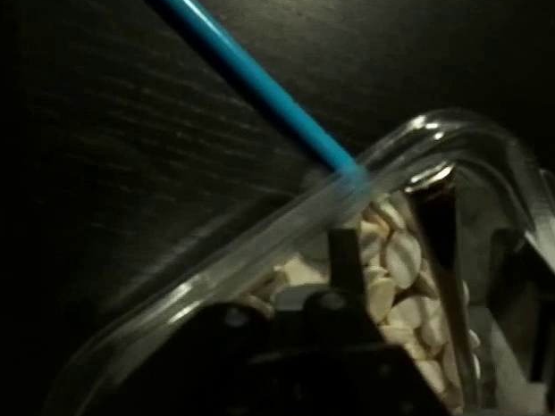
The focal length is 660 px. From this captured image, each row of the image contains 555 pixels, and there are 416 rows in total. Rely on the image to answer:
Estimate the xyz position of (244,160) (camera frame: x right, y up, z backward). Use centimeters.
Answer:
(-1.0, 1.5, -20.9)

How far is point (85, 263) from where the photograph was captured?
19.5 cm

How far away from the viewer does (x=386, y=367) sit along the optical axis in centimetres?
9.8

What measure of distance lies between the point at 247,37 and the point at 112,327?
3.86 inches

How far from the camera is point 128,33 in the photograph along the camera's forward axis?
7.57 inches

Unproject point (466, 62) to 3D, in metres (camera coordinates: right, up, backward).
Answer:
(0.069, 0.053, -0.236)

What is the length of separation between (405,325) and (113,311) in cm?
9.2

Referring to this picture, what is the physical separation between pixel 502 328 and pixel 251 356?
0.242 feet

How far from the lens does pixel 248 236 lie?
0.208m

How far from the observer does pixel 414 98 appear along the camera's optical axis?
23.0 centimetres

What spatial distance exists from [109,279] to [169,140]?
46 mm

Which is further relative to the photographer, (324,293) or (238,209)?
(238,209)

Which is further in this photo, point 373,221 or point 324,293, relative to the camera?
point 373,221

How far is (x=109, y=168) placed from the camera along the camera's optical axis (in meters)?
0.195

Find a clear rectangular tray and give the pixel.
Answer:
(173, 307)

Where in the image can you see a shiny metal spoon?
(459, 317)

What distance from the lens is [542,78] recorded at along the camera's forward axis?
9.84 inches

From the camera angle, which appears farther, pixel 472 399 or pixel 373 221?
pixel 472 399

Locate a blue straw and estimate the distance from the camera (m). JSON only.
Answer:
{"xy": [209, 30], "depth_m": 0.195}

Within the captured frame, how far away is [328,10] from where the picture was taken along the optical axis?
214 millimetres
